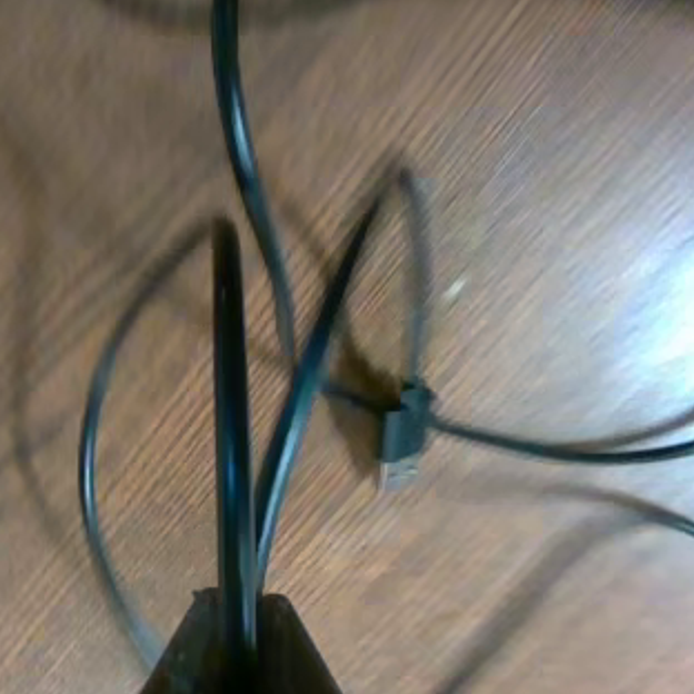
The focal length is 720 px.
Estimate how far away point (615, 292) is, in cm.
19.6
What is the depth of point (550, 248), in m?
0.195
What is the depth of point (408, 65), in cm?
18.8
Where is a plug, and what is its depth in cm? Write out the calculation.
Position in the image: (408, 419)
Opposite edges: (393, 487), (411, 384)
Apparent size = √((411 - 393)² + (487 - 384)²) = 105 px
Physical size ≈ 3.1 cm
Distance from the camera = focal length × physical size / apparent size = 720 × 3.1 / 105 = 21.3 cm
